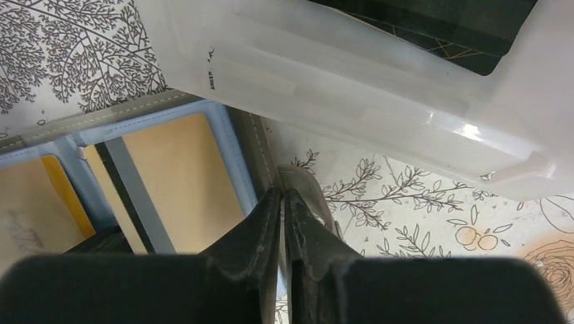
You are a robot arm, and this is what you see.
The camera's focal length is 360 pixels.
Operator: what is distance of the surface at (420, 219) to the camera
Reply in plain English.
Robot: I'd estimate 15.7 centimetres.
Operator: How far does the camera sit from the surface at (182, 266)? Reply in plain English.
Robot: 3.6 centimetres from the camera.
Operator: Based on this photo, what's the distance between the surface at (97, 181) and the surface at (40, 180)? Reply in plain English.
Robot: My estimate is 2.6 centimetres.
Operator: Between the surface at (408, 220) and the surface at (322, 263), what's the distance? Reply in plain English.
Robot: Best guess: 9.4 centimetres.
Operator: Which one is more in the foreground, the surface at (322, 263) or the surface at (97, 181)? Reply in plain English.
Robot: The surface at (322, 263) is closer to the camera.
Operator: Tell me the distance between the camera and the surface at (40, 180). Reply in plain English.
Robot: That's 15.5 centimetres.
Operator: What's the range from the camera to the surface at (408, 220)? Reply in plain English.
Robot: 15.7 centimetres or so.
